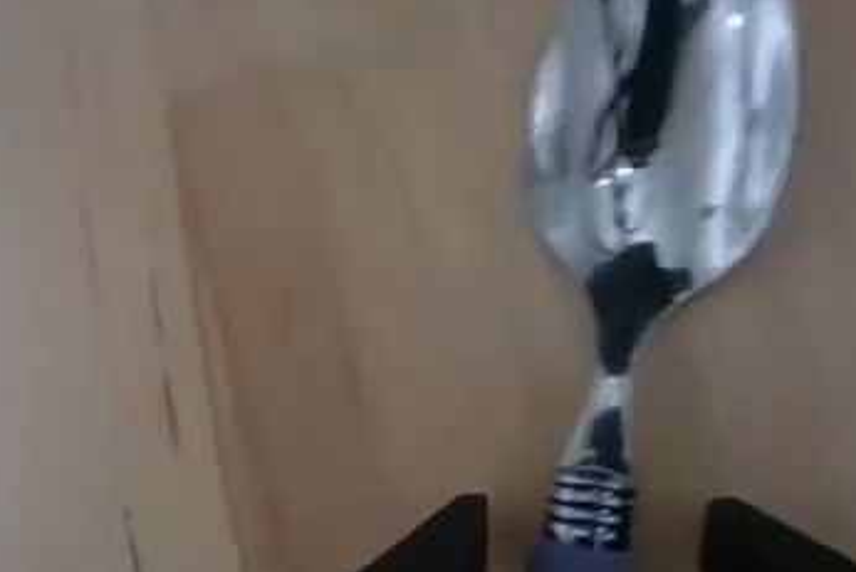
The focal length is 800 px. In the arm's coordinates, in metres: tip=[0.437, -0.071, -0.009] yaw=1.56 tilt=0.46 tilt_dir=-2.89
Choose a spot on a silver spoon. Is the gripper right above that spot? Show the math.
Silver spoon: pixel (664, 102)
Going straight down, the gripper lands at: (613, 543)
Error right in the image ≈ 0.007 m
Error up in the image ≈ 0.055 m
Image right, in the arm's axes = (cos(yaw), sin(yaw)) = (cos(1.56), sin(1.56)) = (0.011, 1.000)
Image up, in the arm's axes = (-sin(yaw), cos(yaw)) = (-1.000, 0.011)
Move = error right × image right + error up × image up = 0.007 × (0.011, 1.000) + 0.055 × (-1.000, 0.011) = (-0.055, 0.008) m
New position = tip + move = (0.437, -0.071) + (-0.055, 0.008) = (0.382, -0.063) m
Length of the move = √((-0.055)² + 0.008²) = 0.056 m
Lined up (within 0.02 m)? 0.056 ≥ 0.02, so no
